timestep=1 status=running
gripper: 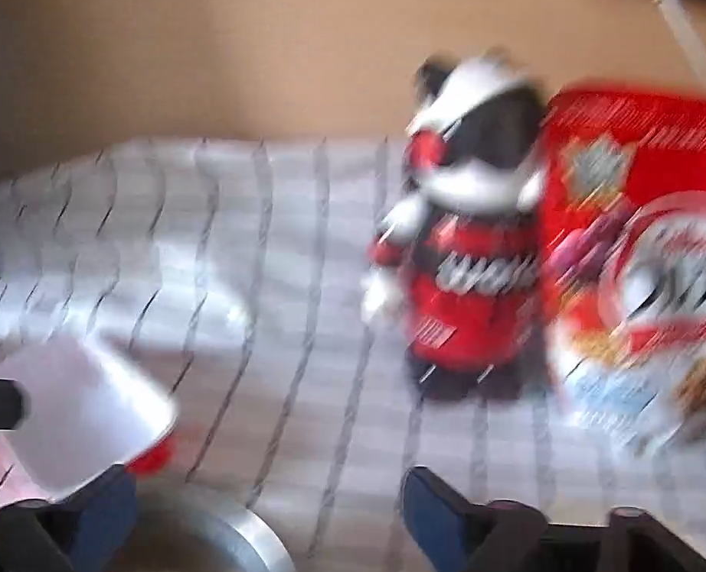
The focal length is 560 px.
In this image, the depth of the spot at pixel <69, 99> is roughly 0.45 meters.
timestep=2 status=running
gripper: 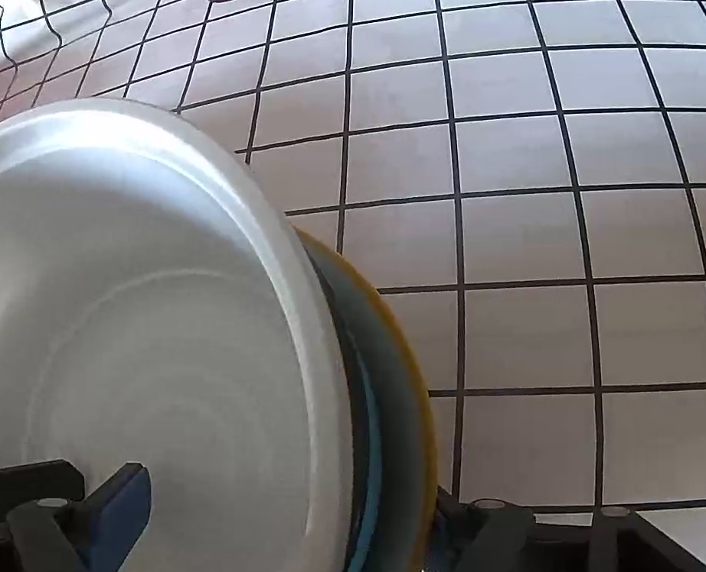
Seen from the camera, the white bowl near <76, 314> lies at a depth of 0.14 meters.
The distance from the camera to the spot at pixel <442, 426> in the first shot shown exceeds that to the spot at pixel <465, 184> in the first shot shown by 0.08 meters.
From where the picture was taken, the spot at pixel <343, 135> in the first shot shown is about 0.44 meters away.
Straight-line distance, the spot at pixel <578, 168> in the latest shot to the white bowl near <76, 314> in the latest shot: 0.19 meters.
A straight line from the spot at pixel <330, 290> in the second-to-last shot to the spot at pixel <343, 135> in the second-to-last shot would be 0.12 meters long.
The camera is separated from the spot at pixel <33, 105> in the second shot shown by 0.35 meters.
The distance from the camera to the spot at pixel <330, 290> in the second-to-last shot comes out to 0.46 meters.
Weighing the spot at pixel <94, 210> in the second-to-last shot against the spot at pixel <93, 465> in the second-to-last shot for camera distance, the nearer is the spot at pixel <93, 465> in the second-to-last shot.
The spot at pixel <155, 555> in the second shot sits 0.13 meters from the camera.
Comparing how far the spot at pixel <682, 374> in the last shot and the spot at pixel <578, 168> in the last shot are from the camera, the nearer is the spot at pixel <682, 374> in the last shot.
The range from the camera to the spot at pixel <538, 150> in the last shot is 0.22 meters.
